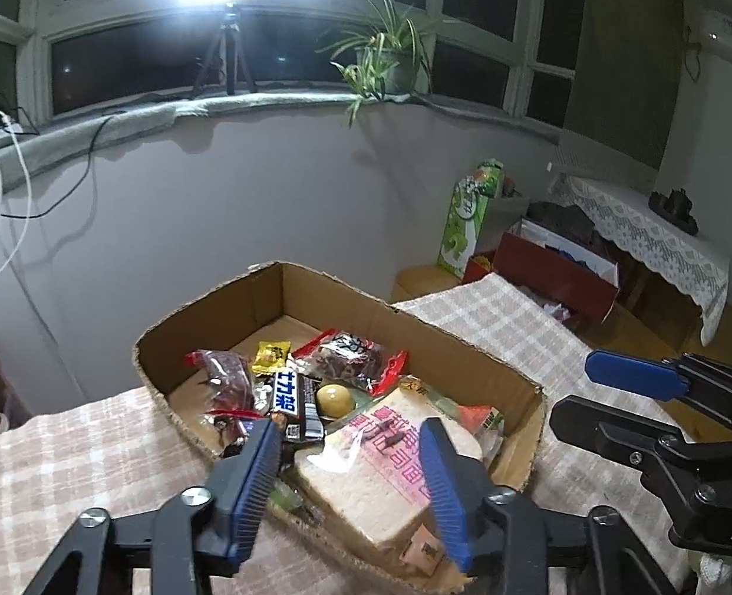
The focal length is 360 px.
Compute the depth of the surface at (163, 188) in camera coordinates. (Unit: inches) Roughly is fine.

Around 21 inches

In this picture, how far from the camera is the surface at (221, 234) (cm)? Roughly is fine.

Around 63 centimetres

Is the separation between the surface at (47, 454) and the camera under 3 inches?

No

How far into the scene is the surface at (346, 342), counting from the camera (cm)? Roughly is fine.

Around 28 centimetres

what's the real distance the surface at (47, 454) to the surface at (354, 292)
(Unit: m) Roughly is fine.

Around 0.29 metres

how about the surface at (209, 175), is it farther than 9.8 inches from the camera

Yes

